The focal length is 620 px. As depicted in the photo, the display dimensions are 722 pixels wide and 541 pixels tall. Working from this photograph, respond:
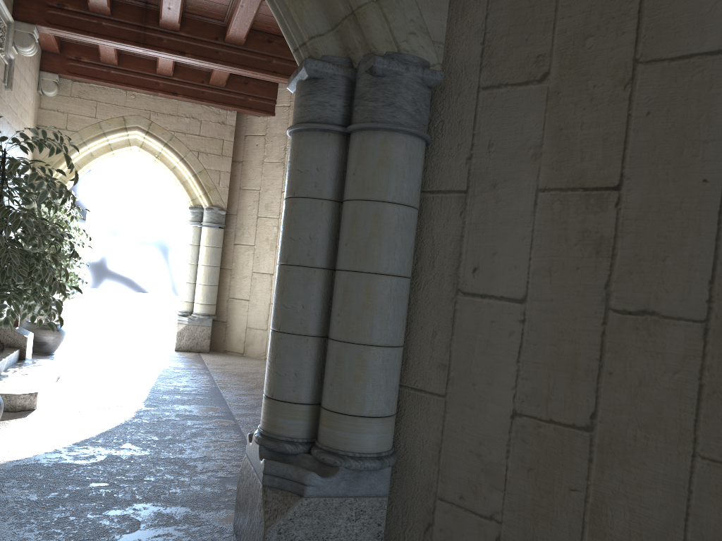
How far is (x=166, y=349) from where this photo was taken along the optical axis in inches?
297

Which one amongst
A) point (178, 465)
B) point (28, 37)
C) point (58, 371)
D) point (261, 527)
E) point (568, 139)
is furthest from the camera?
point (28, 37)

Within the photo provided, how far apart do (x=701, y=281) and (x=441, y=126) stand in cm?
98

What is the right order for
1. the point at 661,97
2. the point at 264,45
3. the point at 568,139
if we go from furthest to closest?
the point at 264,45
the point at 568,139
the point at 661,97

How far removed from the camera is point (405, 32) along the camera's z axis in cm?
202

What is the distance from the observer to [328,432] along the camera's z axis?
2.05m

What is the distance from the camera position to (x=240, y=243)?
771 cm

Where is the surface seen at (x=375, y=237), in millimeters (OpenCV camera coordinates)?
(46, -199, 2004)

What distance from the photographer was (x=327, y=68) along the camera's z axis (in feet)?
6.79

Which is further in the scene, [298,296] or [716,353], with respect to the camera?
[298,296]

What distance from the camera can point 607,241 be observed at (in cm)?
173

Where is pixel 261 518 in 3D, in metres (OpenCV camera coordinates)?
(-0.32, 0.70, 1.99)

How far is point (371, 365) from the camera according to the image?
2014 millimetres

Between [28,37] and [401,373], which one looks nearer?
[401,373]

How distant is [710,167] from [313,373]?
1.31 metres

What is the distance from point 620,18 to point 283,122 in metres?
6.12

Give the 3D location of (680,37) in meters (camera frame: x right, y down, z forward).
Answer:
(0.84, -0.69, 1.64)

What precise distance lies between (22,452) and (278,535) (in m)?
1.85

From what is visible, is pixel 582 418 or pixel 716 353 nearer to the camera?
pixel 716 353

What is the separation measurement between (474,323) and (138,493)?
5.62 ft

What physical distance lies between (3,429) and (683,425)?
11.2 feet

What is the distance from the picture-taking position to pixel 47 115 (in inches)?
270

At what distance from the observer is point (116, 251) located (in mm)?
8912
